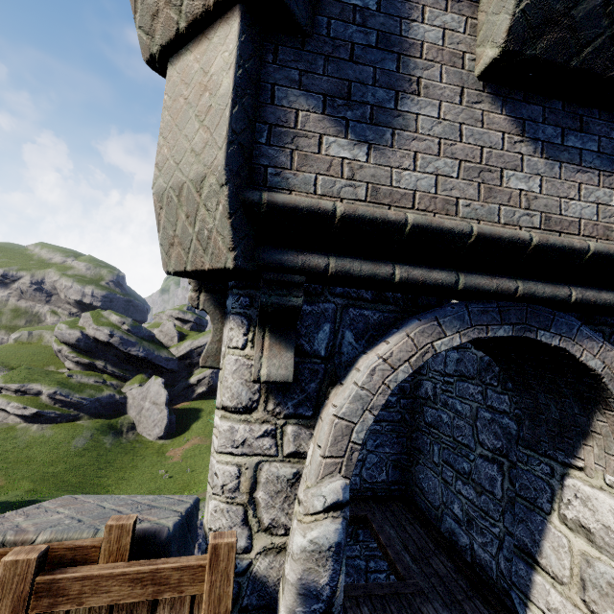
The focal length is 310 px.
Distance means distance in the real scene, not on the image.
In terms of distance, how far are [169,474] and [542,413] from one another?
138 feet

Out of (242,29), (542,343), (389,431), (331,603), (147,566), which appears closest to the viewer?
(147,566)

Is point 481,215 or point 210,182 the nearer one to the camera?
point 210,182

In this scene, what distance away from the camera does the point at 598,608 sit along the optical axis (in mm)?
3082

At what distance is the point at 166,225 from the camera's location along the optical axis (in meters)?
2.41

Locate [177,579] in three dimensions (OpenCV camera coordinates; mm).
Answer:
(-731, 1545, 1738)

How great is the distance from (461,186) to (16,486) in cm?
4421

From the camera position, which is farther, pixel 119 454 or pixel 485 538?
pixel 119 454

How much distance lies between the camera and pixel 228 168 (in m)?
1.97

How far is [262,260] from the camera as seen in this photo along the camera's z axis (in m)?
2.18

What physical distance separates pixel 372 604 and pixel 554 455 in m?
3.02

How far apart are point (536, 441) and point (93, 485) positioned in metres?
42.8

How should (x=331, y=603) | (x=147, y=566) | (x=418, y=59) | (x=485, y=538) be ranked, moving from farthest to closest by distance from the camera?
1. (x=485, y=538)
2. (x=418, y=59)
3. (x=331, y=603)
4. (x=147, y=566)

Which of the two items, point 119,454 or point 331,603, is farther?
point 119,454

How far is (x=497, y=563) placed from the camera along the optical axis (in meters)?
4.39

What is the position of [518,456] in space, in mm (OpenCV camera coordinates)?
(2861, 2018, 4152)

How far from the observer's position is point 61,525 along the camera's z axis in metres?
2.07

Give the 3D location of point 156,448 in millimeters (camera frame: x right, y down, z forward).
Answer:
(-20969, 19763, 42875)

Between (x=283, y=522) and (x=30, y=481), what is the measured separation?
42.7 m

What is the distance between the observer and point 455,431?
5520 millimetres

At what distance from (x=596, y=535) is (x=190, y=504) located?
4120 mm

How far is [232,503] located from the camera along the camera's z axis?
2463 mm

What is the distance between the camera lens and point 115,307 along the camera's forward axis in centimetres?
7025
